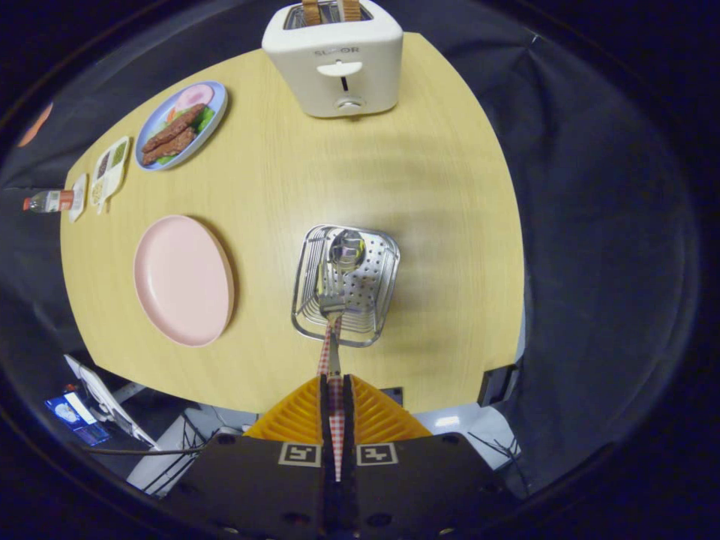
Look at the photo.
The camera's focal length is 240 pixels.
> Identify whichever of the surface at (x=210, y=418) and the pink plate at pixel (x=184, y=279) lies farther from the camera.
It would be the surface at (x=210, y=418).
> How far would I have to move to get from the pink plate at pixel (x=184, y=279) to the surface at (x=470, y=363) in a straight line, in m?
Straight line: 0.438 m.
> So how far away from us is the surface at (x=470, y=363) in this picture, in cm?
Roughly 29.0 cm from the viewpoint.
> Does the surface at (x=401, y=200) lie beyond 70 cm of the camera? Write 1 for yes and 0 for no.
0
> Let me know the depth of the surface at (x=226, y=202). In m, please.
Its depth is about 0.281 m.
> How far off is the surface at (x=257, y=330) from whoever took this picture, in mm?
The camera is 298 mm from the surface at (x=257, y=330).
